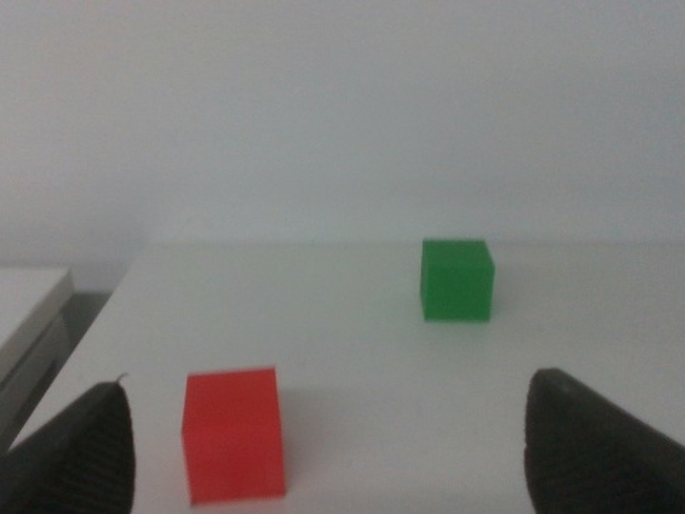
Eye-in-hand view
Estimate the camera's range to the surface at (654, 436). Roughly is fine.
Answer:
0.09 m
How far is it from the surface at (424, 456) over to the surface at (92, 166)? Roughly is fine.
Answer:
0.42 m
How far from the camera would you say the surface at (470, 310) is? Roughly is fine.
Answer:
0.51 m
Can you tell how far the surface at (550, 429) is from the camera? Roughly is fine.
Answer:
0.11 m
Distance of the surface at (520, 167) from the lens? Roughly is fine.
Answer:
0.62 m
